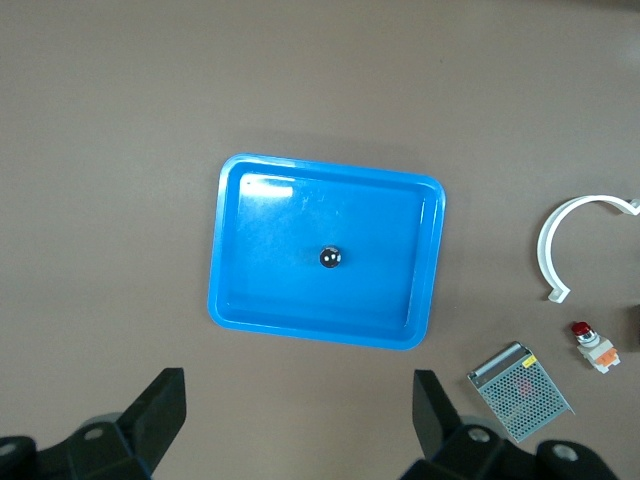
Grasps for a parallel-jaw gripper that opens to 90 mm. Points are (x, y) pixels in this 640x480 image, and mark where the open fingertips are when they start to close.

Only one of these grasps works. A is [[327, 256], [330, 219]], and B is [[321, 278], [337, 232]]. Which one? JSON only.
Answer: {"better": "B", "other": "finger_hits_object"}

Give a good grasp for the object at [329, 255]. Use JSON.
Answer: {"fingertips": [[313, 255], [345, 255]]}

